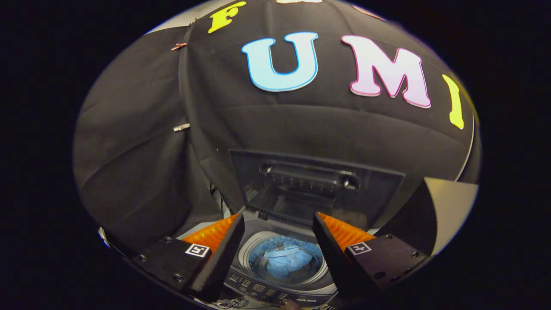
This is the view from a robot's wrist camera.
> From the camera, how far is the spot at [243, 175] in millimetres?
330 millimetres
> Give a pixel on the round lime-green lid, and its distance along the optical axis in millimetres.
I don't see a round lime-green lid.
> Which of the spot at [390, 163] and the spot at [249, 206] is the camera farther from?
the spot at [390, 163]
